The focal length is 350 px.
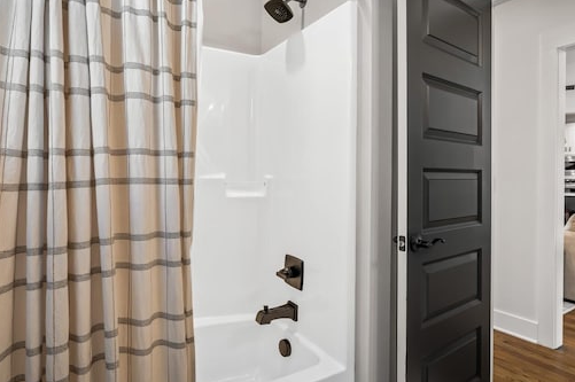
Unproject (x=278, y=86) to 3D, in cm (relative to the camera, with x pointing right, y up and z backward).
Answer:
(-5, 58, -193)

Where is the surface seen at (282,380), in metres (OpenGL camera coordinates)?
(-0.02, -0.72, -1.37)

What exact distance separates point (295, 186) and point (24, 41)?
4.16 feet

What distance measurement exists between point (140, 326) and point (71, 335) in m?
0.18

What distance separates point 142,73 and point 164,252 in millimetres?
535

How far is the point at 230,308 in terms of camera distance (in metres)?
2.07

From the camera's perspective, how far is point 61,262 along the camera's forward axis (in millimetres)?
863

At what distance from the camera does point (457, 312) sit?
1586mm

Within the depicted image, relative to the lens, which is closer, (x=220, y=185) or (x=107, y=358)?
(x=107, y=358)

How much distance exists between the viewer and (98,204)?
3.03 feet

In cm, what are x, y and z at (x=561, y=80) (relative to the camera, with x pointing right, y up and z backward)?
(195, 79, -263)

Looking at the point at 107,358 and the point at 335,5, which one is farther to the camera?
the point at 335,5

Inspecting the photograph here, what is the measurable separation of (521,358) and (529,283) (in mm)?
537

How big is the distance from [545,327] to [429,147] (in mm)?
2147

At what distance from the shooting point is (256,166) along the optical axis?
7.07ft

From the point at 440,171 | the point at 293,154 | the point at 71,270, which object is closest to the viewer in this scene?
the point at 71,270

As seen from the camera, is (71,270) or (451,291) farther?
(451,291)

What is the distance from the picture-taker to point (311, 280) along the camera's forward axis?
5.57 feet

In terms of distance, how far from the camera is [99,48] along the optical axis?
906mm

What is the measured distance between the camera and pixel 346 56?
144 centimetres

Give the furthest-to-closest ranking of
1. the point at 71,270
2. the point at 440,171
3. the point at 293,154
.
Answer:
the point at 293,154
the point at 440,171
the point at 71,270

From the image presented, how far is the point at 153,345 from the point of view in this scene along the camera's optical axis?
41.8 inches

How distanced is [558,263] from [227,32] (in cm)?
274
